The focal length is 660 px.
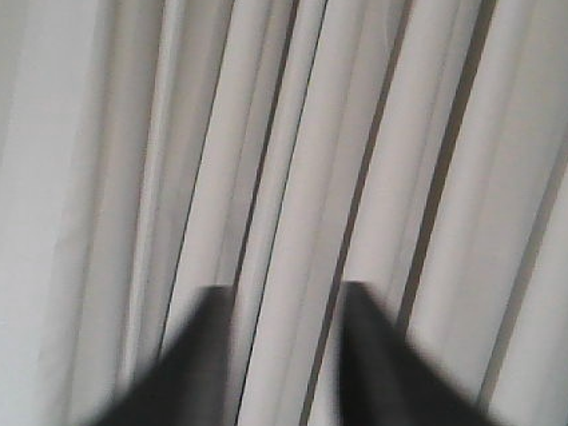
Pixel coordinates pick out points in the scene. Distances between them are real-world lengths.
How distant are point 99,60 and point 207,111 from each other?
173mm

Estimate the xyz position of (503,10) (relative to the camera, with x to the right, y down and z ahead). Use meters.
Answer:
(0.289, -0.268, 0.862)

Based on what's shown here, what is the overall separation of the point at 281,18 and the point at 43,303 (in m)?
0.52

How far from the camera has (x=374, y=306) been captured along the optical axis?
10.7cm

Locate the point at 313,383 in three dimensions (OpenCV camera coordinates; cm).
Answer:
(4.6, 26.3, 104.7)

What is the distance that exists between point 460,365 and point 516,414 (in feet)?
0.33

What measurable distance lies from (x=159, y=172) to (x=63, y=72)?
0.19 meters

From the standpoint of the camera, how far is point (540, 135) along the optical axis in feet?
3.06

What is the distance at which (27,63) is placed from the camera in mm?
884

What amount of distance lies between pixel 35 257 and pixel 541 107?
0.73 meters

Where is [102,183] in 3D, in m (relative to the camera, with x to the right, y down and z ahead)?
(-0.256, -0.042, 0.937)

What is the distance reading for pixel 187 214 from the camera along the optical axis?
0.99m

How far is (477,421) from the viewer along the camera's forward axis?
0.257ft

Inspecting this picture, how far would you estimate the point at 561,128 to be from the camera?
931 millimetres

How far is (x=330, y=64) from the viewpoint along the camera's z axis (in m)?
0.89

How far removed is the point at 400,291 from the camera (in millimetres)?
1011

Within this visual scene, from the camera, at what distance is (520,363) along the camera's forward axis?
37.99 inches

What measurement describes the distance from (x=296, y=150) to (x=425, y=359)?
2.726ft
